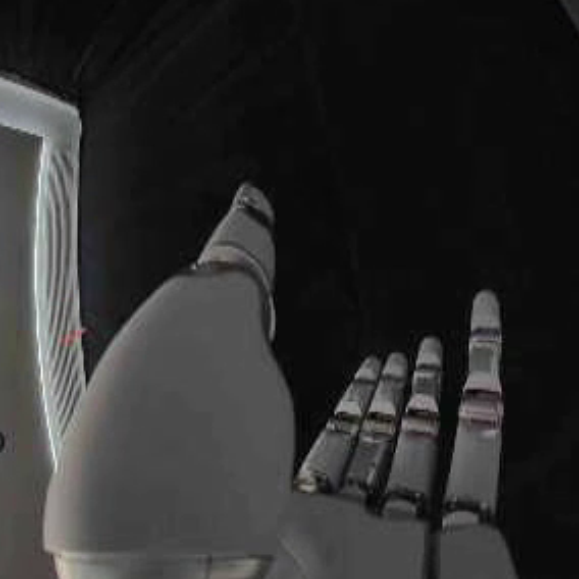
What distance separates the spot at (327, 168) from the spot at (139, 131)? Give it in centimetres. 82.8
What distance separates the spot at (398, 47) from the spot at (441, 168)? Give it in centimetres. 27.9
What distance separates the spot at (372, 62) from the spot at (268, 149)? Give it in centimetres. 32.0
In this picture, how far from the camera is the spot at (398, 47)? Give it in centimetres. 55.9
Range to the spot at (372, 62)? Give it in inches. 23.2
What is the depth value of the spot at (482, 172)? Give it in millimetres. 467
